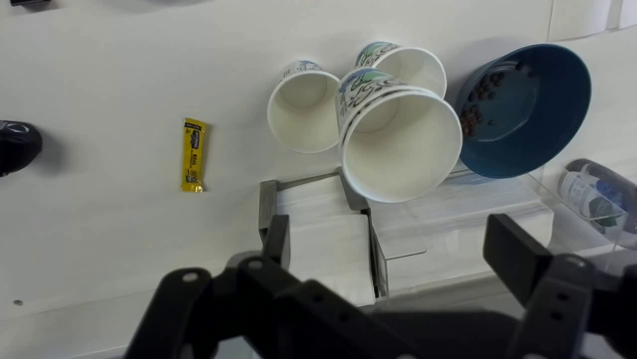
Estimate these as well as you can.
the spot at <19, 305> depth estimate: 605 millimeters
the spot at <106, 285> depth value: 607 millimeters
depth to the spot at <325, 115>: 450 millimeters
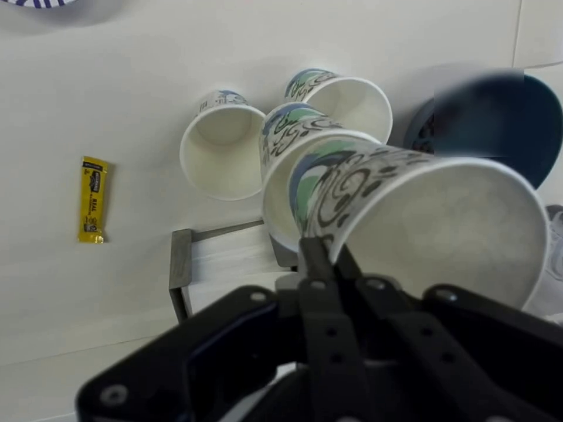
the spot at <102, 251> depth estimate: 520 millimeters
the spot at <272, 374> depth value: 124 millimeters
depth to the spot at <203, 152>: 432 millimeters
